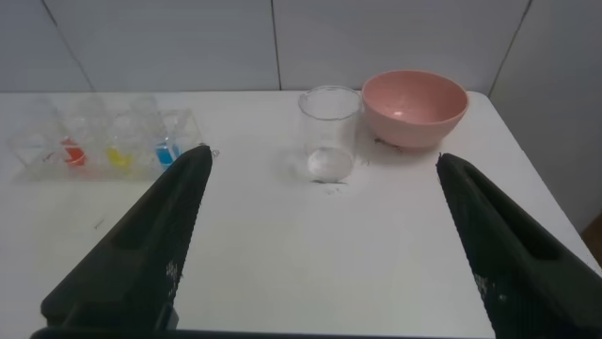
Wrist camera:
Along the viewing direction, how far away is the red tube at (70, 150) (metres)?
Around 0.44 m.
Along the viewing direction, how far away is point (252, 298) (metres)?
Around 0.31 m.
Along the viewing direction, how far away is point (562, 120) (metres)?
Around 0.60 m.
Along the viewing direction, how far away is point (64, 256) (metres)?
Around 0.36 m.
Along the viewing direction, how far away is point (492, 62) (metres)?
Around 0.54 m.
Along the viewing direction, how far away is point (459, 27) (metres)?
Around 0.50 m.
